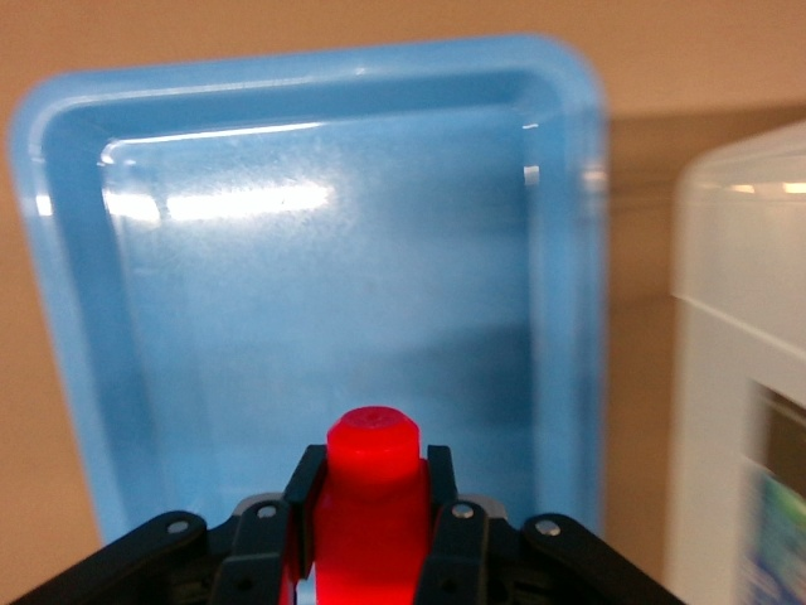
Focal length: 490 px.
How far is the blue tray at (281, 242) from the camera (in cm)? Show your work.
Physical size ≈ 26.3 cm
Edges: (42, 294), (601, 281)
Apparent size = √((601 - 42)² + (294 - 281)²) = 559 px
Depth = focal length · physical size / apparent size = 490 · 26.3 / 559 = 23.1 cm
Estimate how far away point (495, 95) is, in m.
0.226
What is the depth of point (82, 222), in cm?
23.1
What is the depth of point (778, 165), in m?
0.198
